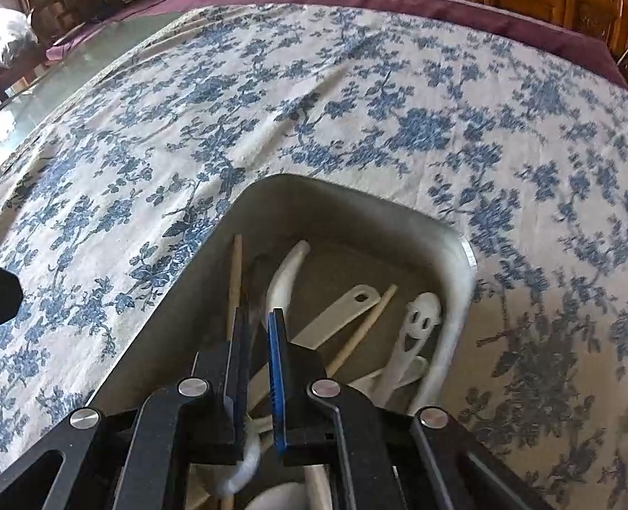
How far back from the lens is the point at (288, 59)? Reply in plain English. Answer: Maybe 35.9 cm.
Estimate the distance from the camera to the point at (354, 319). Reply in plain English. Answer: Roughly 18.7 cm.
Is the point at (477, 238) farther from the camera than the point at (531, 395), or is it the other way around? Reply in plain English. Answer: I think the point at (477, 238).
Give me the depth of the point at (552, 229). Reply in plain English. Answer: Maybe 21.3 cm.
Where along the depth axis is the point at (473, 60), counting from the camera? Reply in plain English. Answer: Maybe 34.1 cm.
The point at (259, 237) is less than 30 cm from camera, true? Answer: yes
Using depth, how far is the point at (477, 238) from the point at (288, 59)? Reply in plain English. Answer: 29.3 cm or so.
